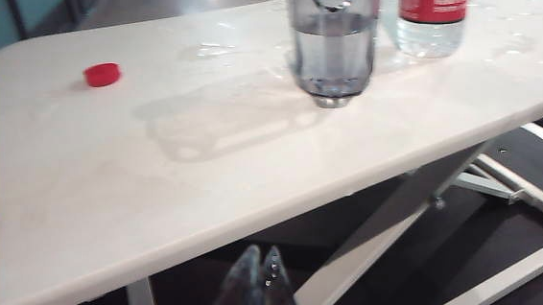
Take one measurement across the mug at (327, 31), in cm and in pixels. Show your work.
Physical size ≈ 6.9 cm
Edge pixels: (292, 31), (375, 31)
Apparent size = 375 - 292 = 83 px
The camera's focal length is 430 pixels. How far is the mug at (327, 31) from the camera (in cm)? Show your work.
Distance = focal length × physical size / apparent size = 430 × 6.9 / 83 = 35.7 cm
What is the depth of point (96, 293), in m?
0.225
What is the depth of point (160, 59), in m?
0.484
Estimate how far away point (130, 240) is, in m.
0.243
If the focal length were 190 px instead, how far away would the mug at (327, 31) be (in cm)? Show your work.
Distance = focal length × physical size / apparent size = 190 × 6.9 / 83 = 15.8 cm
